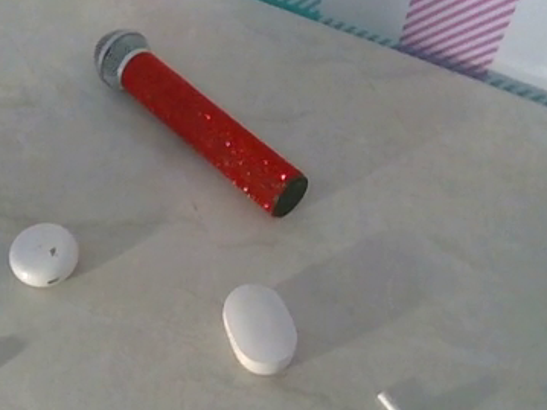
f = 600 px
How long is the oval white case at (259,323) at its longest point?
approximately 6.0 centimeters
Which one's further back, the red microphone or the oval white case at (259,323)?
the red microphone
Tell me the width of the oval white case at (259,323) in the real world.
approximately 4.2 centimeters
